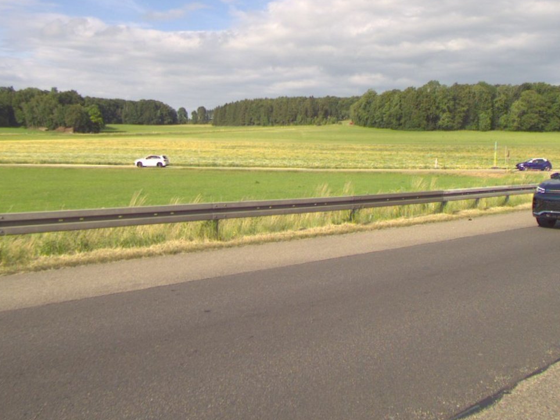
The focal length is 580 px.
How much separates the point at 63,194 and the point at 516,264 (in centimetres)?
3690

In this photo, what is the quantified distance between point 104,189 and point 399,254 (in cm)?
3898

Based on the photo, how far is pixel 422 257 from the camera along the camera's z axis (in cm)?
912

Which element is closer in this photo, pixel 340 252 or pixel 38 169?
pixel 340 252

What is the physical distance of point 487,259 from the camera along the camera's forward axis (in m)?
9.04

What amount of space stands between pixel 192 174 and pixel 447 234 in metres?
56.5

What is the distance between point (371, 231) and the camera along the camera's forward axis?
12529 millimetres

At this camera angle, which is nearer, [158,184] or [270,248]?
[270,248]

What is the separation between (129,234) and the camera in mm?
12945

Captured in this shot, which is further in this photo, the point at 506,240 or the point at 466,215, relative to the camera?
the point at 466,215

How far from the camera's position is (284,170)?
71.6 m

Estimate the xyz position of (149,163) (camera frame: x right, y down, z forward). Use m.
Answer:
(-17.49, -5.99, 75.71)

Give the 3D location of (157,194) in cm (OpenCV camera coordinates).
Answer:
(-872, -107, 4062)

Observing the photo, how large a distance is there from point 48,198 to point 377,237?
3129 centimetres

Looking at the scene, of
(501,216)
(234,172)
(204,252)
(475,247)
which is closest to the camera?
(204,252)

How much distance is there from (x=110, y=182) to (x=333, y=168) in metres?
29.3

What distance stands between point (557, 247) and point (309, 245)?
4285 millimetres

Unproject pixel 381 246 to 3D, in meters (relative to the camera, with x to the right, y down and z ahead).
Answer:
(1.79, 0.60, 10.36)

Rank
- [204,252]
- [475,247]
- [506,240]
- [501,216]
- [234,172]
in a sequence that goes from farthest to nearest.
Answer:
[234,172], [501,216], [506,240], [475,247], [204,252]

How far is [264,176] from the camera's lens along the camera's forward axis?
2465 inches

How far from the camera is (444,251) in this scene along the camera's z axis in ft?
32.3

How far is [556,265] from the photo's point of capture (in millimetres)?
8467

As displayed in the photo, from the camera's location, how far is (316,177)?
61.6 metres
